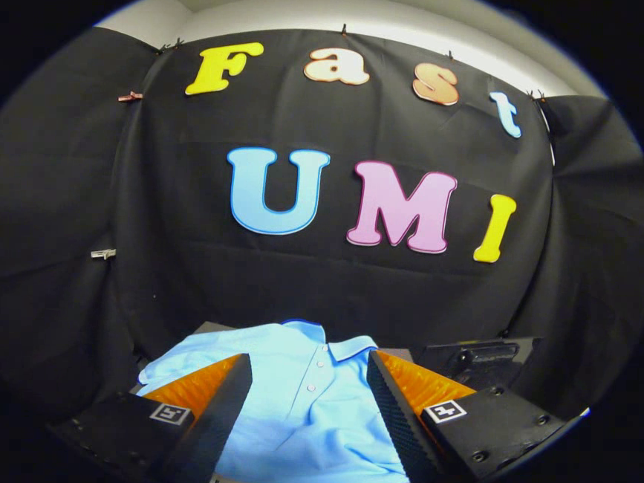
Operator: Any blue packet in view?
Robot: No
